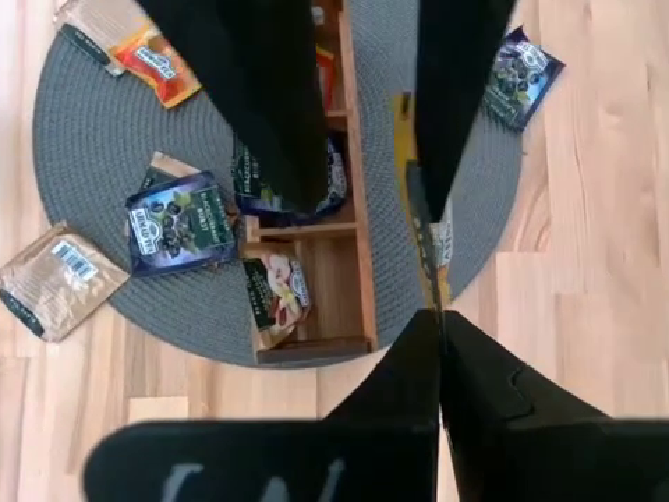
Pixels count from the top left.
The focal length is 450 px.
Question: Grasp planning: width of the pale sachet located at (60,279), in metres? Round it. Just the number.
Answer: 0.07

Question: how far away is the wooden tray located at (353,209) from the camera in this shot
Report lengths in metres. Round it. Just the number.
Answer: 0.33

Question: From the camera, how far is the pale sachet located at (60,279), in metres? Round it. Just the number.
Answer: 0.32

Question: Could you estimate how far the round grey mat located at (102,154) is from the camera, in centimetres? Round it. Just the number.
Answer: 34

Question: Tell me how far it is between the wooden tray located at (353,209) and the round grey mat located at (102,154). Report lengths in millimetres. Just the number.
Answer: 194

